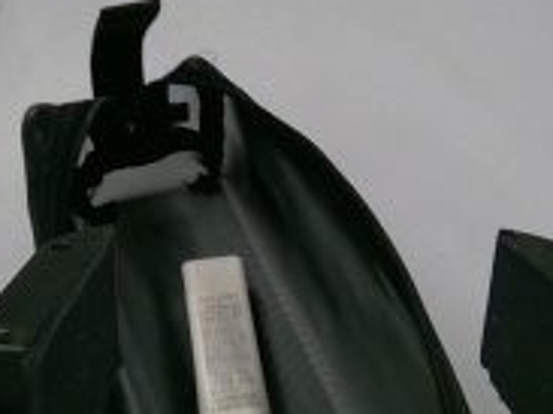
**Question:** What's the distance from my viewpoint to the white tube? Roughly is fine. Write numbers in words.
**Answer:** Nineteen centimetres.

**Question:** Depth of the black pouch @ (309, 361) from the viewer? Roughly is fine. Write numbers in words.
**Answer:** Twenty-one centimetres.

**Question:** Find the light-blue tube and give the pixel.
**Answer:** Not in view.

**Question:** Checking: how far is the spot at pixel (167, 282) from my camera right now? Roughly is fine. Write numbers in words.
**Answer:** Twenty-three centimetres.

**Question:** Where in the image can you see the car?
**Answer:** Car not visible.

